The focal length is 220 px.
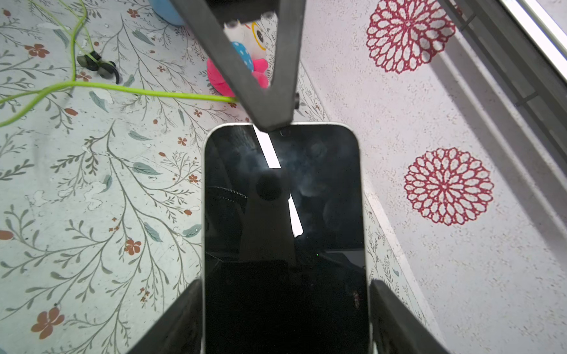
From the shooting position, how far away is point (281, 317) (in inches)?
3.49

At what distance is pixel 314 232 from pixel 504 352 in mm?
677

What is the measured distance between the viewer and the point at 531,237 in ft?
1.351

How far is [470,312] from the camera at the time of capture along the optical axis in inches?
19.43

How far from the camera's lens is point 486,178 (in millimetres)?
446

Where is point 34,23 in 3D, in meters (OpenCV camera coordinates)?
(-0.308, -0.177, 0.270)

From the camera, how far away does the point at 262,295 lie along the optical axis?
0.291ft

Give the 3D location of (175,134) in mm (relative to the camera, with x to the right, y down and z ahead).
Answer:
(-160, -59, 324)

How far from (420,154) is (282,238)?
0.561 metres

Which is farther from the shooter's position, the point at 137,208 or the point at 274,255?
the point at 137,208

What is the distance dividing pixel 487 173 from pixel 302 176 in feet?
1.808

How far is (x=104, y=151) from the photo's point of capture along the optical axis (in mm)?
260

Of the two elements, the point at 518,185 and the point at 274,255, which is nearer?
the point at 274,255

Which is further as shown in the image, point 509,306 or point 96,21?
point 509,306

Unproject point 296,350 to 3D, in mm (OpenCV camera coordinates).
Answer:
(6, 65, 88)

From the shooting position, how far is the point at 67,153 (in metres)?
0.238

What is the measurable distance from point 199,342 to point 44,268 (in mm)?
207

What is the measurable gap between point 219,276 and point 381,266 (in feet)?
1.667

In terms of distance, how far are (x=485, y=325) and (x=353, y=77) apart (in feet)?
2.135

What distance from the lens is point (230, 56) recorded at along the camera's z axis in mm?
89

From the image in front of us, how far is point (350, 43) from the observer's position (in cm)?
61.5

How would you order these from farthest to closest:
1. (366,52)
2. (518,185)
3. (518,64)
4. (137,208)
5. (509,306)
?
(366,52) > (509,306) > (518,185) > (518,64) > (137,208)

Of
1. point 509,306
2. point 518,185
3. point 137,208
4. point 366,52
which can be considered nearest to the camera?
point 137,208
